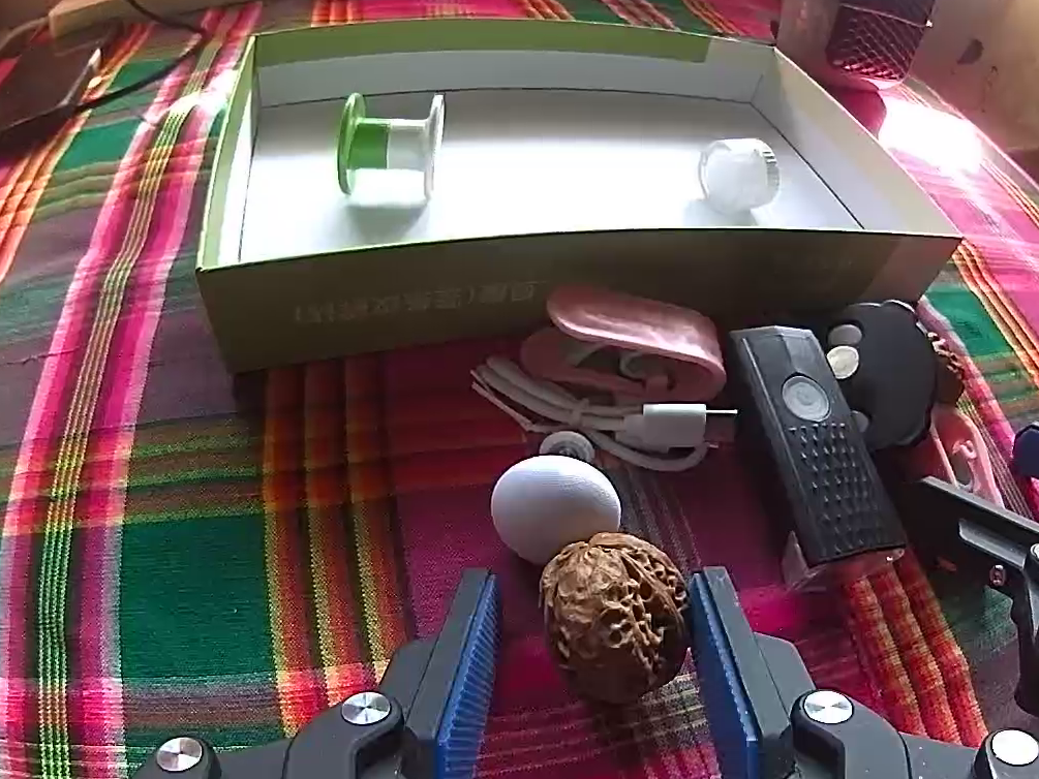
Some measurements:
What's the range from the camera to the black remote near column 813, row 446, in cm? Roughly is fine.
14 centimetres.
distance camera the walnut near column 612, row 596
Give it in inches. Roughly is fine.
4 inches.
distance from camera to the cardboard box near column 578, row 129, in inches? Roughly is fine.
9 inches.
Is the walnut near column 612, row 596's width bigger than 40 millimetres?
No.
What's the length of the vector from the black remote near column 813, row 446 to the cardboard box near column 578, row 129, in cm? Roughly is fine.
17 centimetres.
